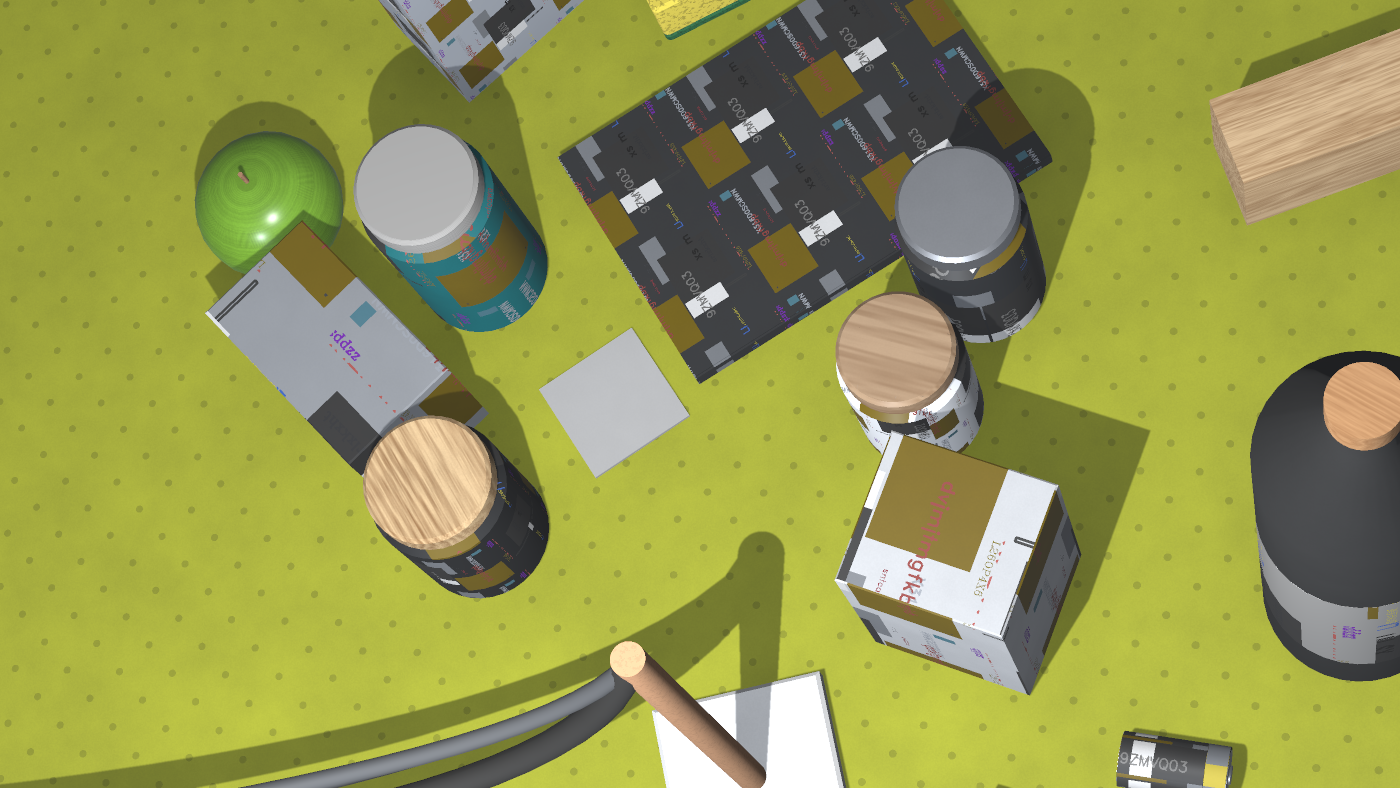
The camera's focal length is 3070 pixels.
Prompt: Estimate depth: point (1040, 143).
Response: 1.52 m.

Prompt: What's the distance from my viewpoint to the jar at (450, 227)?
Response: 1.43 m.

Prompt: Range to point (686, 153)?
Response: 1.55 m.

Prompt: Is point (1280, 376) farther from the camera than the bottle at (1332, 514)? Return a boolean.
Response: True

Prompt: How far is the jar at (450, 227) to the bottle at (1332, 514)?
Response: 0.45 m.

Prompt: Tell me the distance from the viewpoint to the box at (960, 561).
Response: 1.34 m.

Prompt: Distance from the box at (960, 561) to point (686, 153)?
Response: 0.31 m.

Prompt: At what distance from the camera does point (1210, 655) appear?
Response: 1.44 m.

